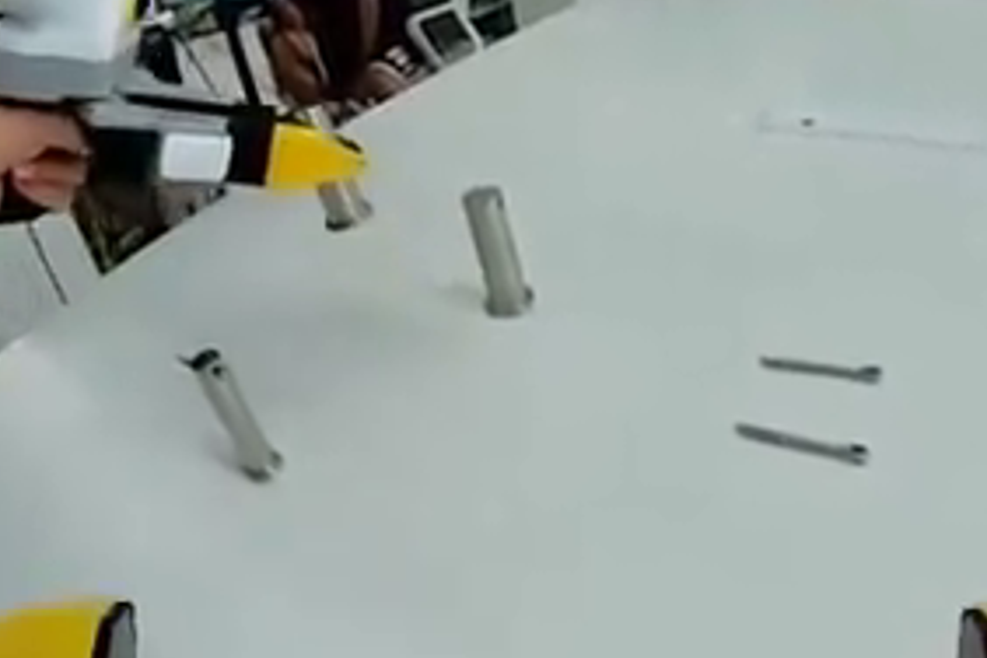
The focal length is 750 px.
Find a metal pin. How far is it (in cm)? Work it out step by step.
Position in the image: (488, 218)
Opposite edges: (483, 185), (513, 315)
Size in the image = √((513 - 483)² + (315 - 185)²) = 133 px
Real size ≈ 6.9 cm
Depth = focal length × real size / size in the image = 750 × 6.9 / 133 = 38.9 cm
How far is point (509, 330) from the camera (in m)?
0.37
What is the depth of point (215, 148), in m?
0.30
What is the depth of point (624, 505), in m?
0.26
